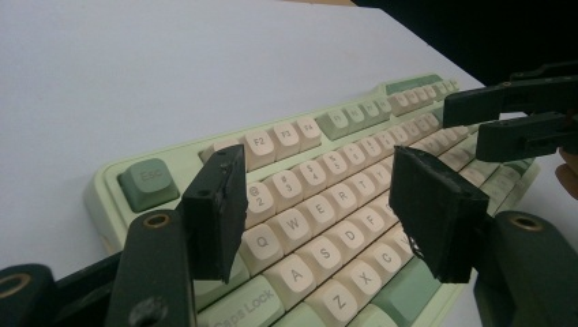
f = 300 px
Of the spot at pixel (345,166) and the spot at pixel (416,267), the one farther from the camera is the spot at pixel (345,166).
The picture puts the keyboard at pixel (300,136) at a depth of 6.9 in.
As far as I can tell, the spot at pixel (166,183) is 4.8 in from the camera.
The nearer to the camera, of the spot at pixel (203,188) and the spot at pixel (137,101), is the spot at pixel (203,188).
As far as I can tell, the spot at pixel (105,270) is 2.5 in from the camera.
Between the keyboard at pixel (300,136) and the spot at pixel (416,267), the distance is 3.7 in.
